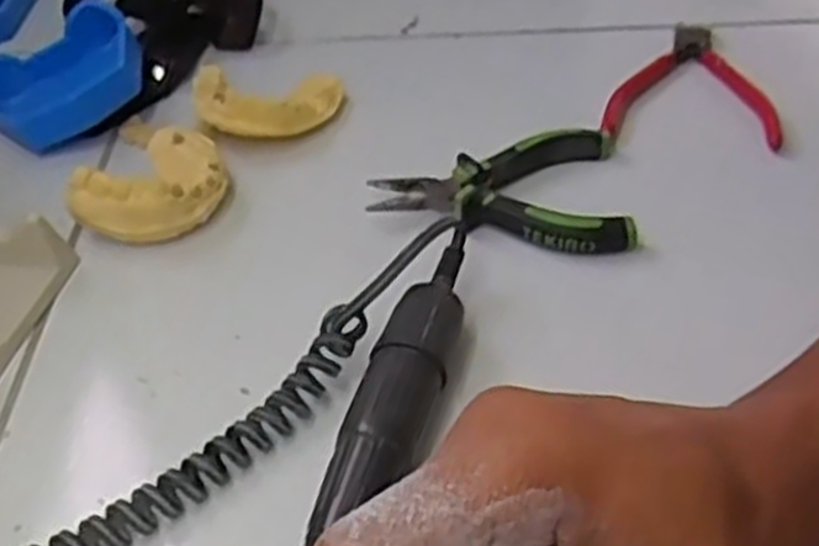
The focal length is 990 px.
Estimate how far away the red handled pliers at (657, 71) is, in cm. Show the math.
Edges: (601, 120), (783, 133)
Actual span across the view ≈ 9.5 cm
Span in pixels = √((783 - 601)² + (133 - 120)²) = 182 px
Depth = focal length × actual span / span in pixels = 990 × 9.5 / 182 = 51.7 cm
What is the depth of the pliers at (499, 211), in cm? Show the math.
Edges: (368, 182), (636, 246)
Actual span across the view ≈ 12.3 cm
Span in pixels = √((636 - 368)² + (246 - 182)²) = 276 px
Depth = focal length × actual span / span in pixels = 990 × 12.3 / 276 = 44.1 cm
